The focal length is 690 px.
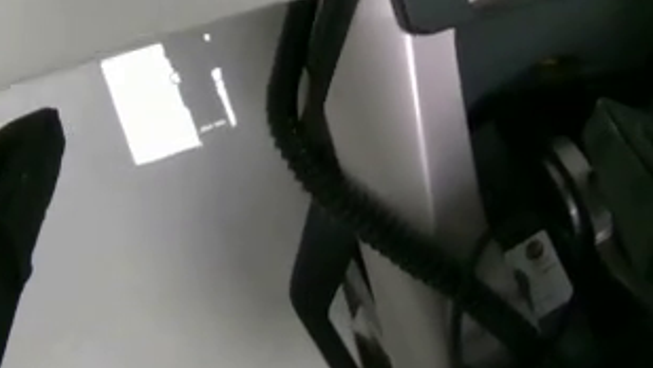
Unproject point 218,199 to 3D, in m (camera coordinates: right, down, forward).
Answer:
(-0.099, 0.014, 0.612)

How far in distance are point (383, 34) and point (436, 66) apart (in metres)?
0.036

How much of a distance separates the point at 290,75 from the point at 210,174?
189mm

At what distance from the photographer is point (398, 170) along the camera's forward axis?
419 mm

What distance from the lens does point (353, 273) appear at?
1.525 ft

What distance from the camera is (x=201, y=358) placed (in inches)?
25.40

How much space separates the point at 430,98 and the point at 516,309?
14.1 centimetres

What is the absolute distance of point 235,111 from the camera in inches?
23.36

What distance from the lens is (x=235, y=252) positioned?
629mm

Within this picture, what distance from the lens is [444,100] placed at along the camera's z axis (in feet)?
1.342

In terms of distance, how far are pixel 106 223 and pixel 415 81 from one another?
32.7 cm

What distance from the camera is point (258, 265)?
2.088 feet

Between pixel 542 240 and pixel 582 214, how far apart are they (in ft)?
0.107

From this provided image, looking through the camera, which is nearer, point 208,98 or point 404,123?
point 404,123

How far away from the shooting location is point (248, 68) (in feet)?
1.931

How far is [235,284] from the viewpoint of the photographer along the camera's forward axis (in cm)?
63.5

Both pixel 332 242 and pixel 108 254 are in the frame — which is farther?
pixel 108 254

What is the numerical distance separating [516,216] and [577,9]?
0.441 feet

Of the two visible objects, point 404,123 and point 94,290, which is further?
point 94,290

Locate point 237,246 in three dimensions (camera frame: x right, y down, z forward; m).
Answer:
(-0.084, 0.057, 0.629)

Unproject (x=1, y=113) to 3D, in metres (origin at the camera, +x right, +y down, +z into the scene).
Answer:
(-0.284, -0.061, 0.577)
